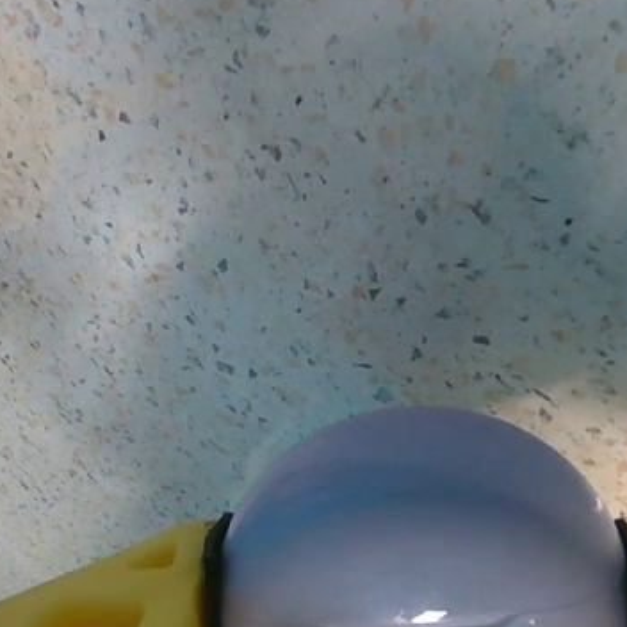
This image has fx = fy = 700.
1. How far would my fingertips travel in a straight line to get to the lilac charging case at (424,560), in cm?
2.6 centimetres
